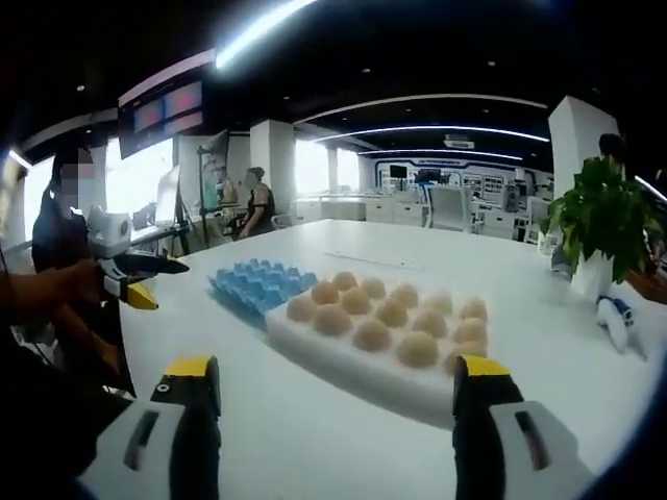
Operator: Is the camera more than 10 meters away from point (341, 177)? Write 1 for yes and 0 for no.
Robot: 0
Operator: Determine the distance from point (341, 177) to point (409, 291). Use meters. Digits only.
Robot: 6.46
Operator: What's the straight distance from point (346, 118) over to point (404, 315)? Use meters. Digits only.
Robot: 5.45
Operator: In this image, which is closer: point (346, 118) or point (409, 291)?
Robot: point (409, 291)
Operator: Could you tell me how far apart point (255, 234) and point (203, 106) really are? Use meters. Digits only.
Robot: 1.76
